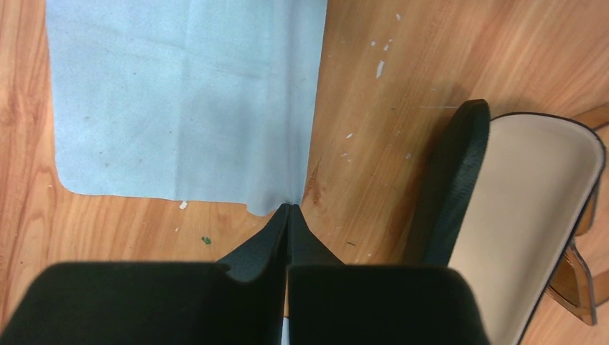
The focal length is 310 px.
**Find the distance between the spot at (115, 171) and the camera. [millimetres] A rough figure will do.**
150

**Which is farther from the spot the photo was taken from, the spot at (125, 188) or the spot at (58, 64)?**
spot at (125, 188)

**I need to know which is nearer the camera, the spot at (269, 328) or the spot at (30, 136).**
spot at (269, 328)

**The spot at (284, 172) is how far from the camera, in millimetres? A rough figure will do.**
167

